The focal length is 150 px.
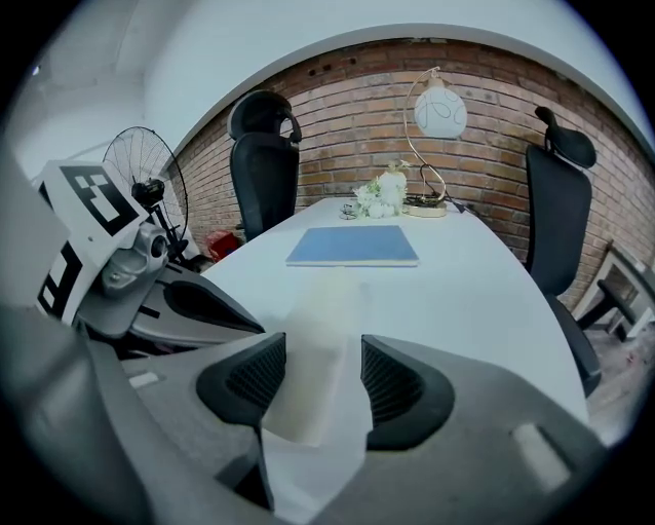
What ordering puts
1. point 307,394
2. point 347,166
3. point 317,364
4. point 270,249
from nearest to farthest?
point 307,394 < point 317,364 < point 270,249 < point 347,166

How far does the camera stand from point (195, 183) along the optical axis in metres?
1.206

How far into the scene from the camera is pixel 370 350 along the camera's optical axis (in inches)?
3.22

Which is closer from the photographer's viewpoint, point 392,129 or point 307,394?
point 307,394

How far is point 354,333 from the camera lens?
0.469 ft

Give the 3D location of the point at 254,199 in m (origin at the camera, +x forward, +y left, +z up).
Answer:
(0.354, 0.184, 0.158)

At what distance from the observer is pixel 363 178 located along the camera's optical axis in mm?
646

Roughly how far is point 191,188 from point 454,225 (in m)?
2.186

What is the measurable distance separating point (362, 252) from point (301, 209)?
28.22 inches

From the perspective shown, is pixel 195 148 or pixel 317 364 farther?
pixel 195 148

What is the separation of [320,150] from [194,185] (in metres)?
1.516

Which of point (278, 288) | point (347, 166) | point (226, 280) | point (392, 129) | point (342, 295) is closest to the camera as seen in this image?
point (342, 295)

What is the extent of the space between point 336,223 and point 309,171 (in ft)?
1.644

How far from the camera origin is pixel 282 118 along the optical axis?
412 millimetres

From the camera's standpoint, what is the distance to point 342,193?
72.6 cm

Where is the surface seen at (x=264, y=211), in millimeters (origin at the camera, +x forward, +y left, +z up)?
(418, 182, 149)

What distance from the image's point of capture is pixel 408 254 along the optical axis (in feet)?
0.746

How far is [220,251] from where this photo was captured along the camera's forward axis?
1.188 meters

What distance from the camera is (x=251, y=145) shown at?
278 mm

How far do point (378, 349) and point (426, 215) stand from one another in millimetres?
427

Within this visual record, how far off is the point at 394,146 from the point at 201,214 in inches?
75.82

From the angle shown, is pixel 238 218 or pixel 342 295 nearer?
pixel 342 295

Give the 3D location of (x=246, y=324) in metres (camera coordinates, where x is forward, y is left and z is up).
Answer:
(0.123, 0.071, -0.055)
